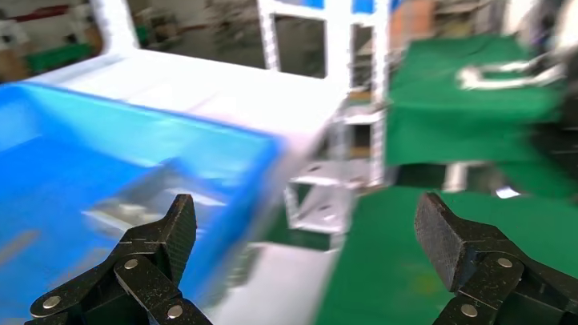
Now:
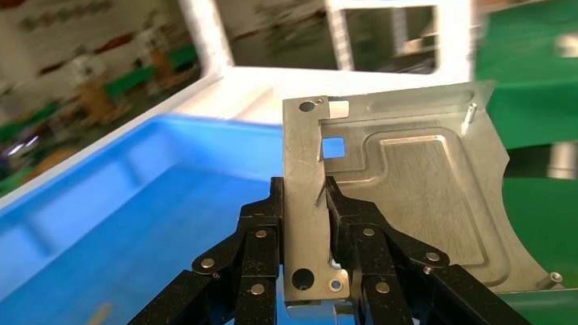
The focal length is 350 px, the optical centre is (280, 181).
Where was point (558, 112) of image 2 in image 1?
[454, 135]
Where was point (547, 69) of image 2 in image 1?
[449, 96]
